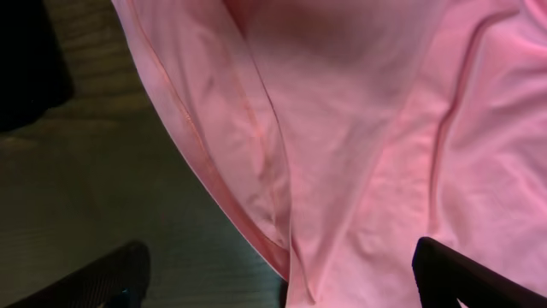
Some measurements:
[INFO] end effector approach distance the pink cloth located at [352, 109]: 12 centimeters.
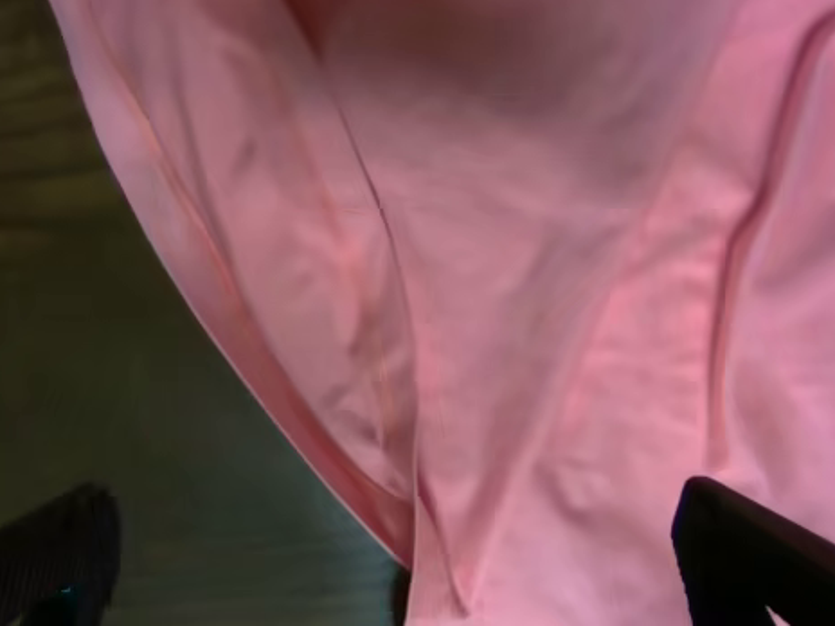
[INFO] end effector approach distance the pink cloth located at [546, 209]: 12 centimeters.
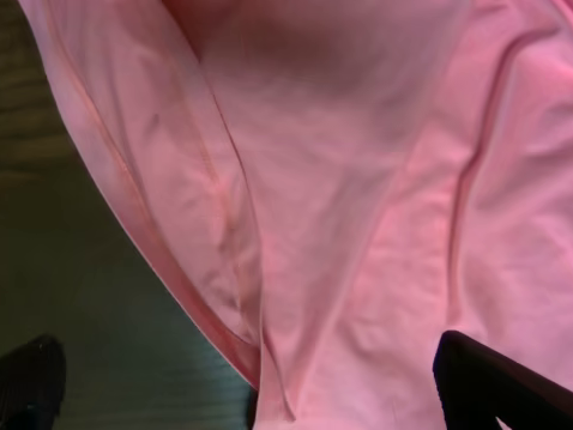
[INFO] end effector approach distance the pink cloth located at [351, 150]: 13 centimeters.
